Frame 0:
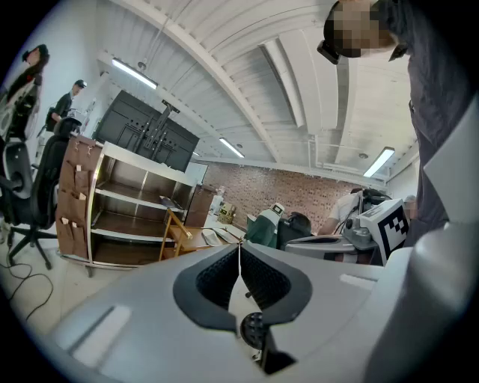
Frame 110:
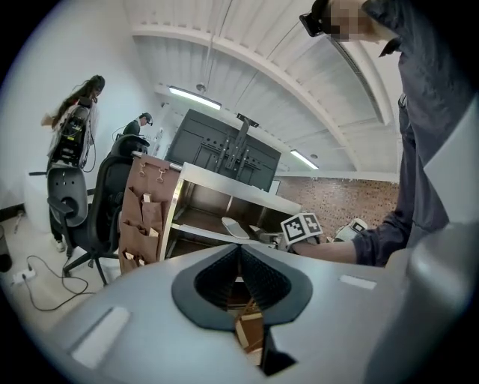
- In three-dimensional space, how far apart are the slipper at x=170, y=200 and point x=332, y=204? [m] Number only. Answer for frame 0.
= 3.72
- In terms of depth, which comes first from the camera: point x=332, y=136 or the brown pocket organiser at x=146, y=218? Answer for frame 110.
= brown pocket organiser at x=146, y=218
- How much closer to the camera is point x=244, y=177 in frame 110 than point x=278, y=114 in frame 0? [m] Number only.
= 0.82
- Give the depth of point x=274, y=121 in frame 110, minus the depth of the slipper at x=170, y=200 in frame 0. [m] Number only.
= 1.60
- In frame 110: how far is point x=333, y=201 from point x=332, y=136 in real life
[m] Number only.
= 1.99
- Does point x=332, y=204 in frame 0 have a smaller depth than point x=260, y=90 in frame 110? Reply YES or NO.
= NO
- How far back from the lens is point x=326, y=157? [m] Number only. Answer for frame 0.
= 2.77
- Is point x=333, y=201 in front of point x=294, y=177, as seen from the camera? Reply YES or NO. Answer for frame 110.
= YES
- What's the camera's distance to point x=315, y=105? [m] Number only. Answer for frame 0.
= 1.17
